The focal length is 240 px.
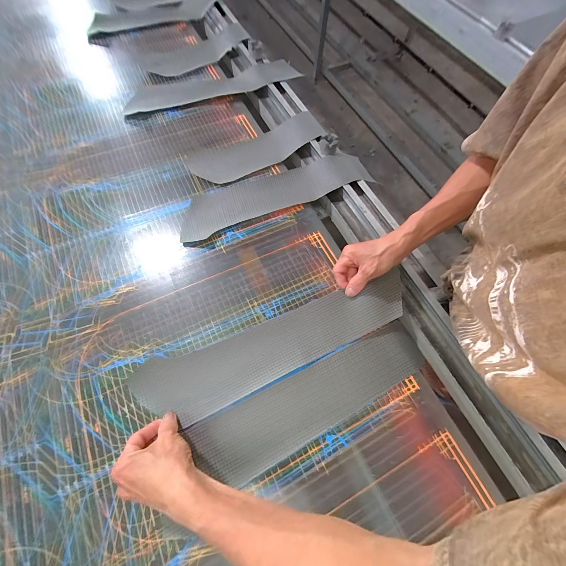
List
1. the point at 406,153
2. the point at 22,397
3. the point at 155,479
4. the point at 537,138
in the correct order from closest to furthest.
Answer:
the point at 537,138 < the point at 155,479 < the point at 22,397 < the point at 406,153

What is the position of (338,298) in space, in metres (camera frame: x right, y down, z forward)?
(0.099, 0.027, 0.434)

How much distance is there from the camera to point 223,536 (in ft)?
0.722

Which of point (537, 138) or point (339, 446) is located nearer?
point (537, 138)

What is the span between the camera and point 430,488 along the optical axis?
35.1cm

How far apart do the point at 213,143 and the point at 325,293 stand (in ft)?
1.472

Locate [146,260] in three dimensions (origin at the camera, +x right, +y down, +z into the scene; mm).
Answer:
(-258, -43, 464)

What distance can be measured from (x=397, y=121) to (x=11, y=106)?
6.309 feet

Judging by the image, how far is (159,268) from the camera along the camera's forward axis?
0.456 meters

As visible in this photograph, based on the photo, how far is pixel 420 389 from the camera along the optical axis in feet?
1.303

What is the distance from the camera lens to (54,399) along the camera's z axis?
0.367 metres

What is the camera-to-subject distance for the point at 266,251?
486mm

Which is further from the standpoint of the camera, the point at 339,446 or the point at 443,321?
the point at 443,321

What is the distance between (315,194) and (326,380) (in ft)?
1.209

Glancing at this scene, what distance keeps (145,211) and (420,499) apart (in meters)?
0.678

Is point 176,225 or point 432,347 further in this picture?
point 176,225

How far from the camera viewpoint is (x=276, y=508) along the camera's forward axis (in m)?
0.241

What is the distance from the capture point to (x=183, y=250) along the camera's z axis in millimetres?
474

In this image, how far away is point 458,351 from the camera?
1.380 ft

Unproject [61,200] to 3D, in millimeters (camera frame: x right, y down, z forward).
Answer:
(-459, -170, 507)

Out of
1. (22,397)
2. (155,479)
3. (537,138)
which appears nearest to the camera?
(537,138)

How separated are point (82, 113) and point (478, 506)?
3.644ft

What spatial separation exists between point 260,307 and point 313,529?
0.291m
